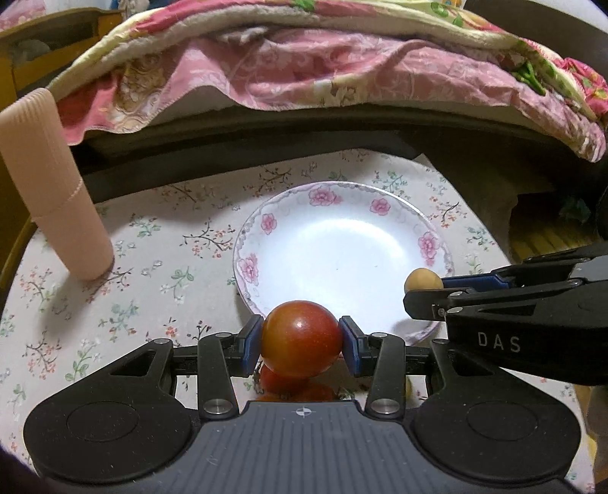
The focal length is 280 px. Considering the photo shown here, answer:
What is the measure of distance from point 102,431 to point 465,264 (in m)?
0.309

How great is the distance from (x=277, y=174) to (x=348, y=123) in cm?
11.5

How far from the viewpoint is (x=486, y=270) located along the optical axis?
0.259 meters

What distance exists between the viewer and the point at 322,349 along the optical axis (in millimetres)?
122

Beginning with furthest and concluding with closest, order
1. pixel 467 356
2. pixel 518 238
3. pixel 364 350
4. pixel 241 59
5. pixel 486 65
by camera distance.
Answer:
1. pixel 518 238
2. pixel 486 65
3. pixel 241 59
4. pixel 364 350
5. pixel 467 356

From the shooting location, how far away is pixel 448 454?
0.041 metres

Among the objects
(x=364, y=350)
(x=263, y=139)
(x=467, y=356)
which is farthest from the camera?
(x=263, y=139)

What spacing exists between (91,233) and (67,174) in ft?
0.211

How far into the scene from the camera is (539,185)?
56.8 cm

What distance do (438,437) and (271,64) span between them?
333 millimetres

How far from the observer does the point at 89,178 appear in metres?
0.262

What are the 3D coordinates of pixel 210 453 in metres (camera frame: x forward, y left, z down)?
(0.045, 0.019, 0.040)

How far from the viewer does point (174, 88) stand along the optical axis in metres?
0.222

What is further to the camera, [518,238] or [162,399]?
[518,238]

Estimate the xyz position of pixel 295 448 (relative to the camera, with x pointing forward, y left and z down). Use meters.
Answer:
(0.048, 0.002, 0.039)

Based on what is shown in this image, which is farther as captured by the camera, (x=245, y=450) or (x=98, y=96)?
(x=98, y=96)

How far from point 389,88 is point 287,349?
333mm

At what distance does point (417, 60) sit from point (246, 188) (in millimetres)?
294

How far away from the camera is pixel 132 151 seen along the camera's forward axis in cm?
28.4

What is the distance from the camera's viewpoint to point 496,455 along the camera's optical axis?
1.44 inches

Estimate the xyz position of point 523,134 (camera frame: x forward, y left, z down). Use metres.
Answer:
(0.422, -0.458, -0.254)

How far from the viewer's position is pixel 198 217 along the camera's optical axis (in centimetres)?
29.6

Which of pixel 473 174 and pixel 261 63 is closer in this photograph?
pixel 261 63
